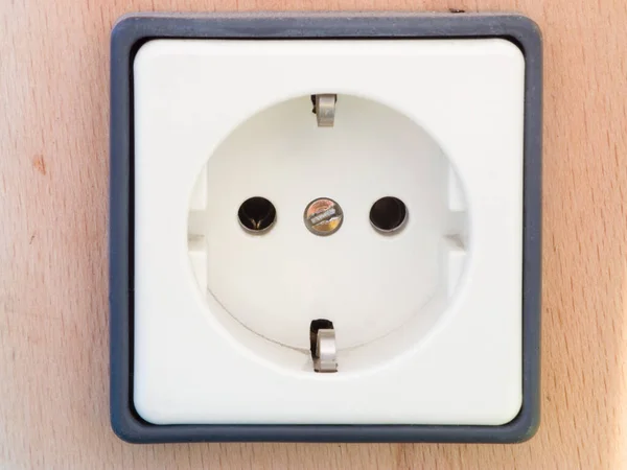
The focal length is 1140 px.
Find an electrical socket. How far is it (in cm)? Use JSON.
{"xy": [360, 247], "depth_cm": 16.8}
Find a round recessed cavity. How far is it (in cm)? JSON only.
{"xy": [353, 215], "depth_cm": 16.7}
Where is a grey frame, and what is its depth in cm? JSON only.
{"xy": [312, 28], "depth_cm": 15.5}
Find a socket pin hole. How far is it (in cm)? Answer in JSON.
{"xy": [388, 215], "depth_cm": 16.9}
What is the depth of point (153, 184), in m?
0.156
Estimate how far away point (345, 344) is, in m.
0.168
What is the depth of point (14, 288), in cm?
16.6
